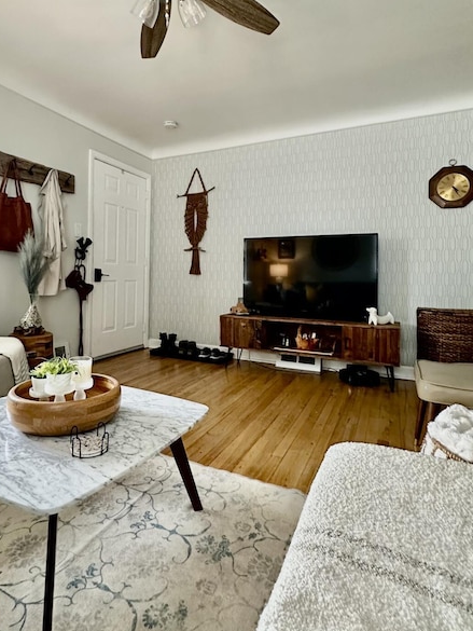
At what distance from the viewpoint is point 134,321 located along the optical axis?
181 inches

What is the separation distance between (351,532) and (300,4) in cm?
256

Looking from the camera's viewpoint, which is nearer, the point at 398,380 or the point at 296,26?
the point at 296,26

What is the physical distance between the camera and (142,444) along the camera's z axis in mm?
1281

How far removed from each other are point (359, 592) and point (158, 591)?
2.85 ft

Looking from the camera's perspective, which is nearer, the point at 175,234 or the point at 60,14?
the point at 60,14

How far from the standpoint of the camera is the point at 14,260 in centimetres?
295

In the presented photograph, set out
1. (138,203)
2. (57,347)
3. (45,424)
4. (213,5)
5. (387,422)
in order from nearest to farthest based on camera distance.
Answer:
1. (45,424)
2. (213,5)
3. (387,422)
4. (57,347)
5. (138,203)

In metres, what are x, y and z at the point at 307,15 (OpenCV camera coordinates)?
(0.43, -1.84, 2.13)

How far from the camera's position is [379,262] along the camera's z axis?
3.80 m

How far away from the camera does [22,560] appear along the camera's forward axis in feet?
4.37

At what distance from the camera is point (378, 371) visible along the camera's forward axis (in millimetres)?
3885

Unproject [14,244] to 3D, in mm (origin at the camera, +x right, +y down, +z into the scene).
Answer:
(-1822, -588, 2814)

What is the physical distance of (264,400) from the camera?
10.0ft

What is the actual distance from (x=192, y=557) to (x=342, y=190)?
350 cm

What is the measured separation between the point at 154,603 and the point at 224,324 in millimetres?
2909

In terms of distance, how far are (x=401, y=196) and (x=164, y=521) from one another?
3.44m

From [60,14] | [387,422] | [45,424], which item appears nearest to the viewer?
[45,424]

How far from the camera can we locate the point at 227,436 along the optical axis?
2391 millimetres

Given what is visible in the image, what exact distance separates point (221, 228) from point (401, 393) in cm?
249

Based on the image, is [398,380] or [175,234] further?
[175,234]

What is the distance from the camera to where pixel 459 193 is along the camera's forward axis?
348 centimetres

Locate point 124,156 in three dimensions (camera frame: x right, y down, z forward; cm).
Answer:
(-135, -191, 412)
